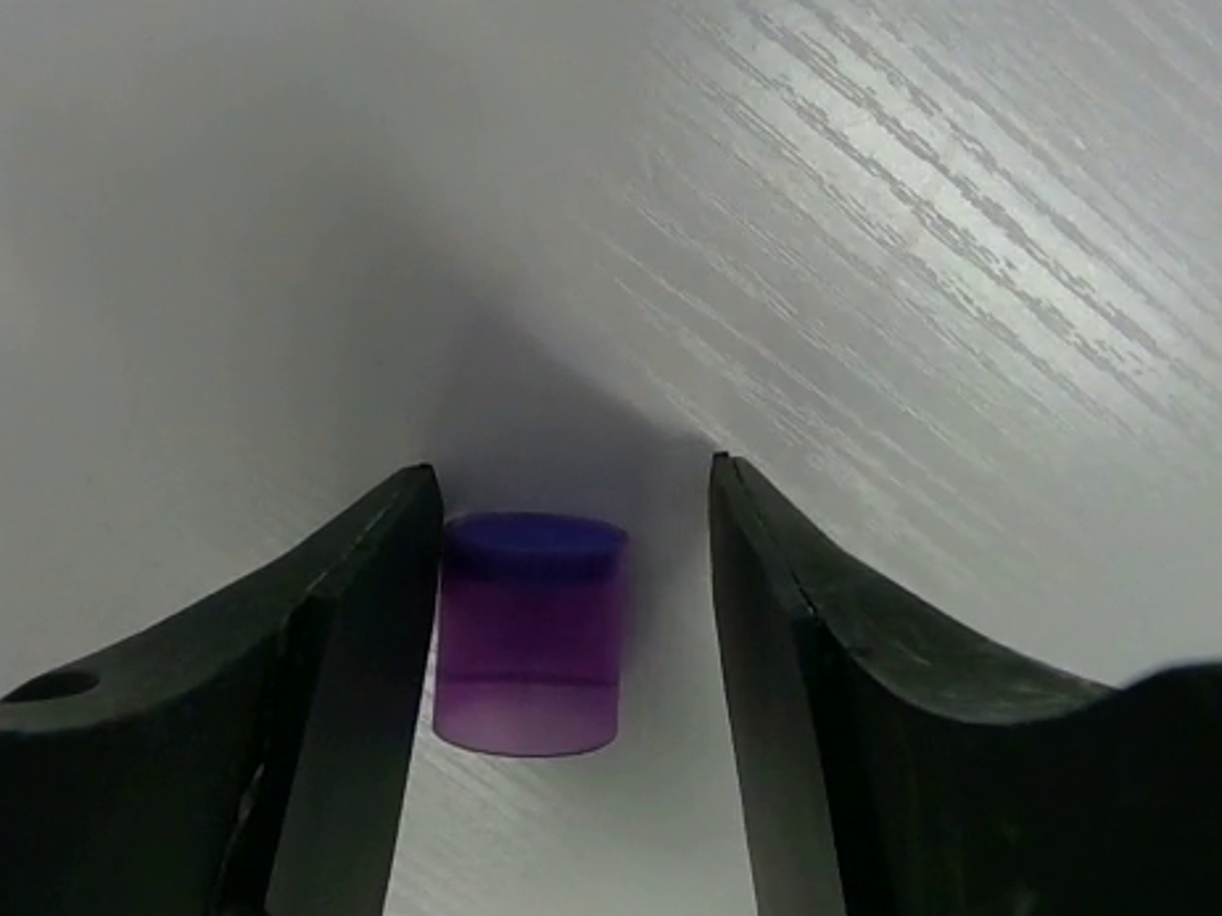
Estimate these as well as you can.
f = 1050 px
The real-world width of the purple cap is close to 0.024 m.
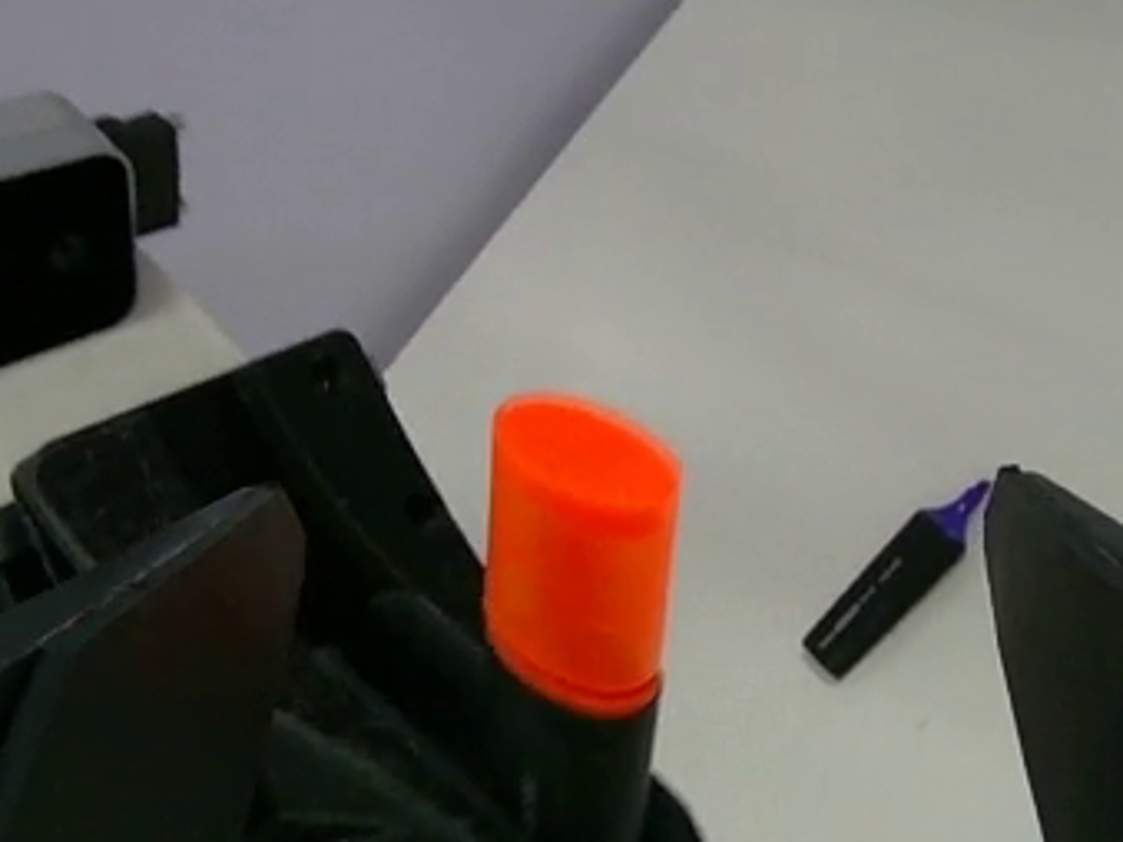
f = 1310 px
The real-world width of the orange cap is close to 0.023 m.
